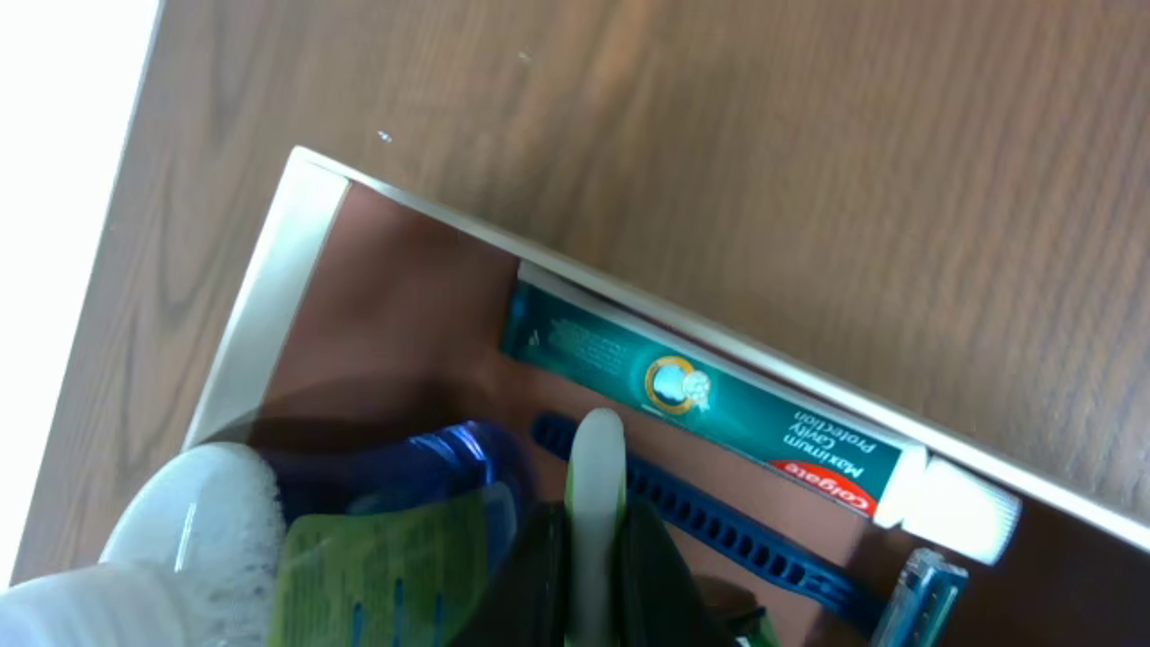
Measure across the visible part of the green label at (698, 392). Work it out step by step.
Physical span ≈ 1.8 cm
Opposite edges: (683, 427), (711, 365)
Span in the image = √((711 - 683)² + (427 - 365)²) = 68 px
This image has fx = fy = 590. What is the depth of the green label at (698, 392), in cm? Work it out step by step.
Distance = focal length · physical span / span in the image = 590 · 1.8 / 68 = 15.6 cm
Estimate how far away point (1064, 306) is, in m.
0.130
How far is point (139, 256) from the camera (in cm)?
33.3
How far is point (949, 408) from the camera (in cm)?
13.8
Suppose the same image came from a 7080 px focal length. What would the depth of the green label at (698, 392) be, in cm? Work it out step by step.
Distance = focal length · physical span / span in the image = 7080 · 1.8 / 68 = 187.4 cm
